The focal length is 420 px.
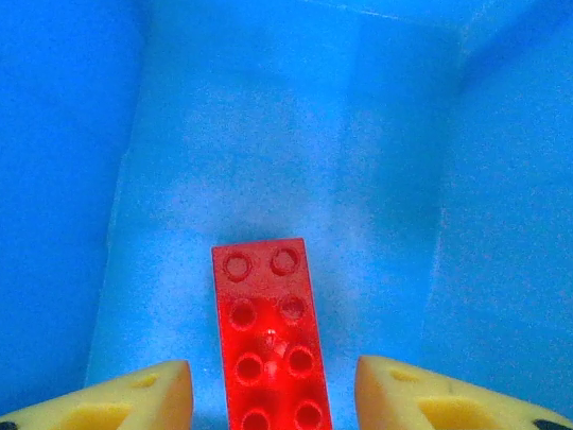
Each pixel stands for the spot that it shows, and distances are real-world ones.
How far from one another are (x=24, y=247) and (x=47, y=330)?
0.030 m

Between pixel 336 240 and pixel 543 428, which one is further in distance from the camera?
pixel 336 240

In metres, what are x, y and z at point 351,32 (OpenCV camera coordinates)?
(0.026, -0.074, 0.169)

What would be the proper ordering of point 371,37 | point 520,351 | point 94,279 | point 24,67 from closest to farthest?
point 24,67
point 520,351
point 94,279
point 371,37

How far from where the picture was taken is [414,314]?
164 mm

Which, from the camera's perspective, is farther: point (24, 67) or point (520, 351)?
point (520, 351)

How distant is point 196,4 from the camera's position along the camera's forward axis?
0.165 meters

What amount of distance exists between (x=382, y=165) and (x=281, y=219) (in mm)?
46

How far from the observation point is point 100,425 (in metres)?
0.070

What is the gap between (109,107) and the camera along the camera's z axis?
137 mm

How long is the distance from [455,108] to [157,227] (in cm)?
12.6

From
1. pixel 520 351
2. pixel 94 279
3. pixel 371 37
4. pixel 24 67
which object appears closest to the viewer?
pixel 24 67

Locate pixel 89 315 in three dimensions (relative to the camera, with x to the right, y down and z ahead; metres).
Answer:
(-0.070, 0.036, 0.144)

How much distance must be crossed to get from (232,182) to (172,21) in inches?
2.72

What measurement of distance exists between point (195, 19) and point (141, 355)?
0.436 ft

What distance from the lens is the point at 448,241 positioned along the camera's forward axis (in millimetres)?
160

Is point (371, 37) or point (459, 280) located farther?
point (371, 37)

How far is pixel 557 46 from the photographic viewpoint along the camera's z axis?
117 mm

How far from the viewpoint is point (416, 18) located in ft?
0.550

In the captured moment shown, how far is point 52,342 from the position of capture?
118 mm

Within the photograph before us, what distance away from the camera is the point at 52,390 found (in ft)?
0.399

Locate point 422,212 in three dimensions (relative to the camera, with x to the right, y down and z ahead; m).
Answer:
(0.054, -0.001, 0.167)

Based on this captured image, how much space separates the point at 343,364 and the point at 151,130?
11.8 centimetres
